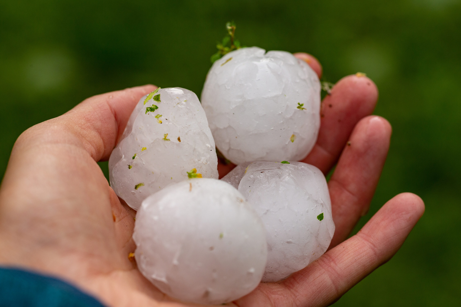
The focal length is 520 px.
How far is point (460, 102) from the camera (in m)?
0.271
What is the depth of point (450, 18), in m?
0.284
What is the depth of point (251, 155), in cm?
19.6
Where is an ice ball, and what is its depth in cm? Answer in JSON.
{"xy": [162, 145], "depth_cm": 17.5}
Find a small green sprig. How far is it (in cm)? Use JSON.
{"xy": [226, 43], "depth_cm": 21.8}
